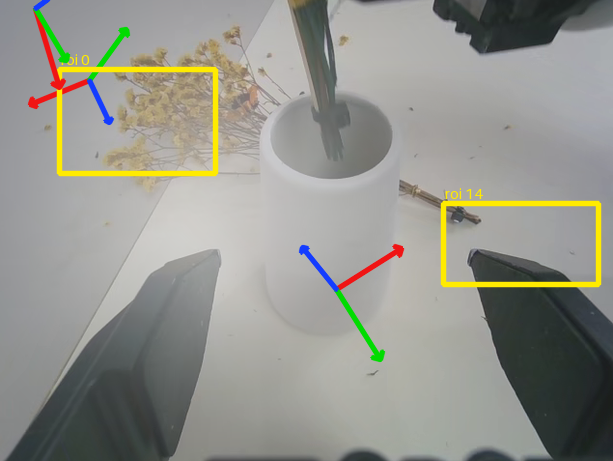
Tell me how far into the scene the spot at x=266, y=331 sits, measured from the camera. Around 24.5 cm
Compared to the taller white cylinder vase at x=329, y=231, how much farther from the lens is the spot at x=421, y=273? Around 10.3 cm
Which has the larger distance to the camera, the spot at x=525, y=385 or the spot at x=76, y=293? The spot at x=76, y=293
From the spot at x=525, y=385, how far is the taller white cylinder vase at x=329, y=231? Around 9.5 cm
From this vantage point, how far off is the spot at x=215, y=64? Around 26.2 cm
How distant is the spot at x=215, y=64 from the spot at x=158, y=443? Around 25.0 cm
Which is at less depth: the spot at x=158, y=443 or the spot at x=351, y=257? The spot at x=158, y=443
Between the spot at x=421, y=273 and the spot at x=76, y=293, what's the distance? Around 24.3 cm
